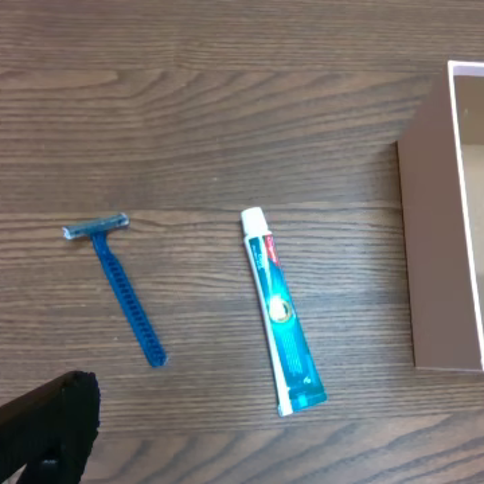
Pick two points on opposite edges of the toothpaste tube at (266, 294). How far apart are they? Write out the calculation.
True size ≈ 13.5 cm
Edge pixels: (242, 222), (304, 408)
Size in the image = √((304 - 242)² + (408 - 222)²) = 196 px
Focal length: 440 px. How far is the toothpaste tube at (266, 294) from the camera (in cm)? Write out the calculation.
Depth = focal length · true size / size in the image = 440 · 13.5 / 196 = 30.3 cm
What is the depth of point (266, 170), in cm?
34.5
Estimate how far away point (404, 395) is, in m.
0.311
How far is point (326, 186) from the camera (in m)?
0.347
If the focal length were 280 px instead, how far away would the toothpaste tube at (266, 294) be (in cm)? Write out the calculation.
Depth = focal length · true size / size in the image = 280 · 13.5 / 196 = 19.3 cm
